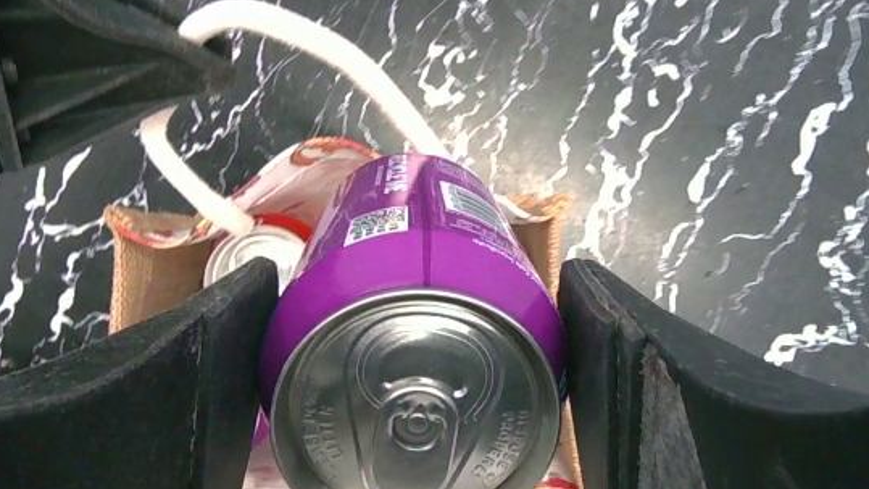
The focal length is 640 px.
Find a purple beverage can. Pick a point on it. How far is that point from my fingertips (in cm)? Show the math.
Where the fingertips would meet: at (422, 271), depth ≈ 14.9 cm
Purple beverage can: at (411, 367), depth ≈ 11.5 cm
Ahead = object depth - fingertip depth = 11.5 - 14.9 = -3.4 cm
Right of the fingertips ≈ 0.0 cm
Down from the fingertips ≈ 1.4 cm
Distance = sqrt(ahead^2 + right^2 + down^2) = sqrt((-3.4)^2 + 0.0^2 + 1.4^2) = 3.7 cm
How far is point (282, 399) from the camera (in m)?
0.12
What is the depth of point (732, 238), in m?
0.42
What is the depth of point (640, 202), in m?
0.42
